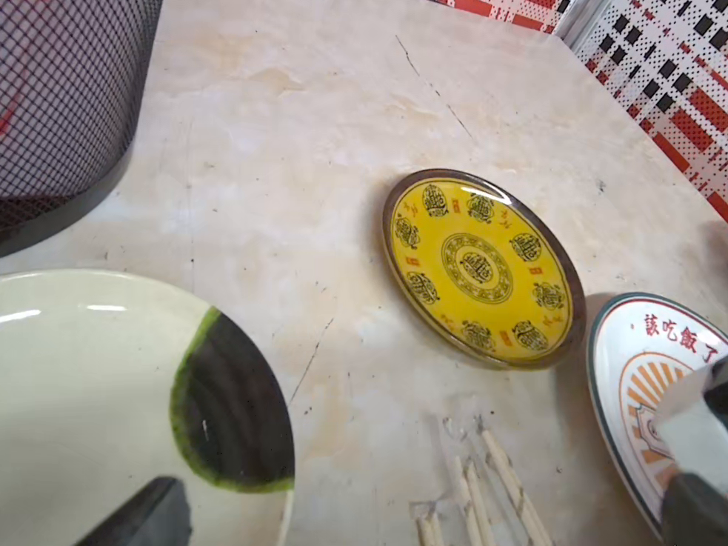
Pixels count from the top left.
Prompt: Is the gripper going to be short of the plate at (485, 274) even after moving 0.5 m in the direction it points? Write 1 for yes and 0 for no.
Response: 0

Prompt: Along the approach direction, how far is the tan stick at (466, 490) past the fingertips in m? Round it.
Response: 0.09 m

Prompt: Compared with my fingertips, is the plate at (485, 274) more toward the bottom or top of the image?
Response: top

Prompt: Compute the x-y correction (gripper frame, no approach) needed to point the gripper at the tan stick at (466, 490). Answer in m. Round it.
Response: 0.02 m to the right; 0.12 m down

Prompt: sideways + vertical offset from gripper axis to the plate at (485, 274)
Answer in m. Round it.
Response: 0.04 m to the right; 0.09 m down

